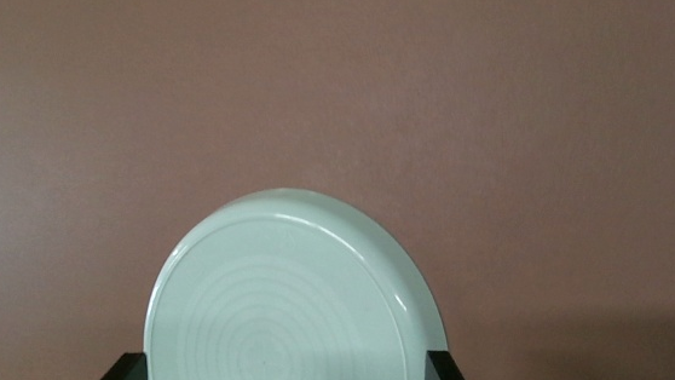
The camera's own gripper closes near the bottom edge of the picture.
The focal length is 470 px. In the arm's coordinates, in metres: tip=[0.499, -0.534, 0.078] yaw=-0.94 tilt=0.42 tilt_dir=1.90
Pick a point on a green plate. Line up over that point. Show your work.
Green plate: pixel (294, 321)
Where the gripper would land: (349, 317)
Offset right in the image: about -0.029 m
Offset up in the image: about -0.004 m
Image right, in the arm's axes = (cos(yaw), sin(yaw)) = (cos(-0.94), sin(-0.94)) = (0.590, -0.808)
Image up, in the arm's axes = (-sin(yaw), cos(yaw)) = (0.808, 0.590)
Move = offset right * image right + offset up * image up = -0.029 * (0.590, -0.808) + (-0.004) * (0.808, 0.590) = (-0.020, 0.021) m
New position = tip + move = (0.499, -0.534) + (-0.020, 0.021) = (0.479, -0.513) m
Length of the move = sqrt((-0.020)^2 + 0.021^2) = 0.029 m
Already lined up (within 0.02 m)? 0.029 >= 0.02, so no
